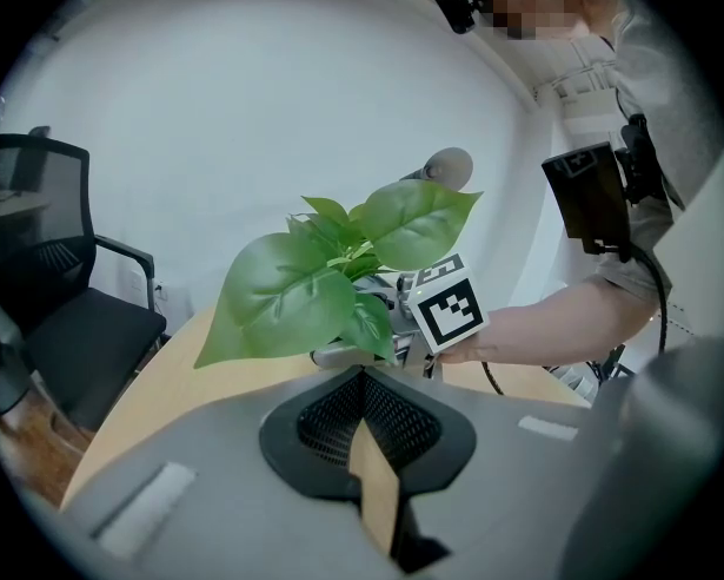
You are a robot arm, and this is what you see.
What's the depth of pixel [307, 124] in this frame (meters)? 0.55
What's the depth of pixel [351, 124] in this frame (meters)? 0.59
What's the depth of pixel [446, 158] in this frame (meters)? 0.38
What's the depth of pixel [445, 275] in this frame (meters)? 0.16
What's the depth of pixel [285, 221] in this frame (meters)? 0.67
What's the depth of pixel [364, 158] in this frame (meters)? 0.66
